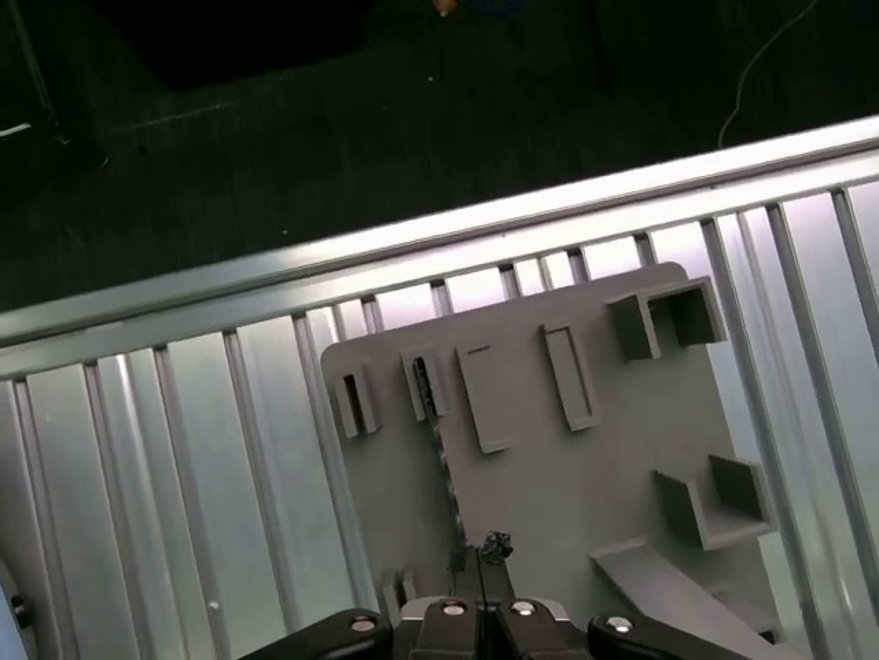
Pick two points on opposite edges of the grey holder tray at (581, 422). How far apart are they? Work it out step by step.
Real span ≈ 20.5 cm
Edges: (364, 530), (729, 441)
Apparent span = √((729 − 364)² + (530 − 441)²) = 376 px
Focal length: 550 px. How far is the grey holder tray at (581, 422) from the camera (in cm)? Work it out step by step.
Depth = focal length × real span / apparent span = 550 × 20.5 / 376 = 30.0 cm
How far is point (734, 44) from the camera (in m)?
1.16
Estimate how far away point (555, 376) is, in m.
0.29
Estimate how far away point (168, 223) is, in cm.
111.7
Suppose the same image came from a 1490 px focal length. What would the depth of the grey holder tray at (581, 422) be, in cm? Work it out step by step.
Depth = focal length × real span / apparent span = 1490 × 20.5 / 376 = 81.2 cm
